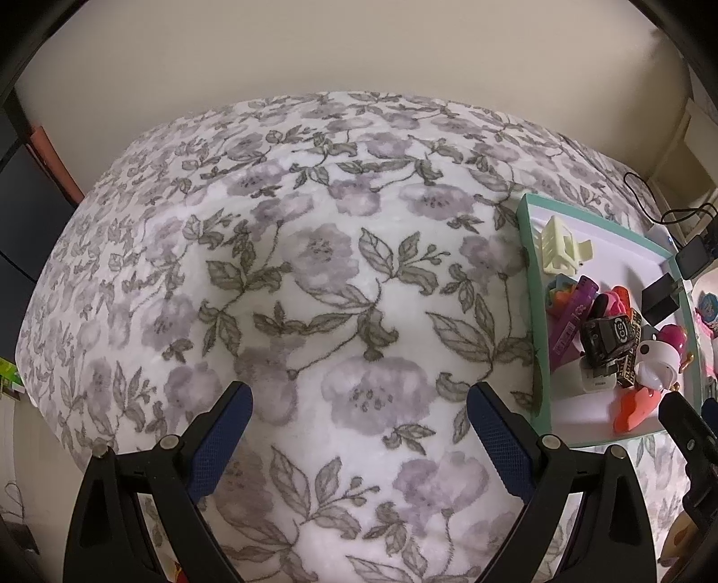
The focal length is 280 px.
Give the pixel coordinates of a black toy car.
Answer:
(606, 336)

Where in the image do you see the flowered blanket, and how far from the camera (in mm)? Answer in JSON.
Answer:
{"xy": [291, 269], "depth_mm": 236}

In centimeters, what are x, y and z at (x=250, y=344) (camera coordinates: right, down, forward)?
(-8.7, 2.9, 21.0)

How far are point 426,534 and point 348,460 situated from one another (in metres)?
0.082

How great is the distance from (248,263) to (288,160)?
155 millimetres

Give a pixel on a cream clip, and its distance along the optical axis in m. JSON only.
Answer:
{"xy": [561, 246], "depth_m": 0.191}

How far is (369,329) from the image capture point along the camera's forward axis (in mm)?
209

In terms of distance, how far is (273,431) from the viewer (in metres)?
0.180

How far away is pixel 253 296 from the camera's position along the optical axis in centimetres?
22.8

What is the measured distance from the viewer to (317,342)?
0.680 ft

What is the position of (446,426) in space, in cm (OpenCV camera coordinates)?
(6.2, 8.4, 17.5)

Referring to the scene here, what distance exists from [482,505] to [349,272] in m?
0.215

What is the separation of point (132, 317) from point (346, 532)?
0.962ft

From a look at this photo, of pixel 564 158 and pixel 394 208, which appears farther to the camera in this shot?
pixel 564 158

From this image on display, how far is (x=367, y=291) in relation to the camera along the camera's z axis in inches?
8.75

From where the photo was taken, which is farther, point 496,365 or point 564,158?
point 564,158

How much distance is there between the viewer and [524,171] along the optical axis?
10.95 inches

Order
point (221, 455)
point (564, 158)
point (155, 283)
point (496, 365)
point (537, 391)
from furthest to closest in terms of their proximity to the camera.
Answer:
1. point (564, 158)
2. point (155, 283)
3. point (496, 365)
4. point (537, 391)
5. point (221, 455)

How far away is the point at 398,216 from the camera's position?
25.4 cm

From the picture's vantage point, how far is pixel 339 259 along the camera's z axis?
0.237m

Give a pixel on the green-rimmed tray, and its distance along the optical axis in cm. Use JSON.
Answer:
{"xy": [533, 314], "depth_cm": 19.5}
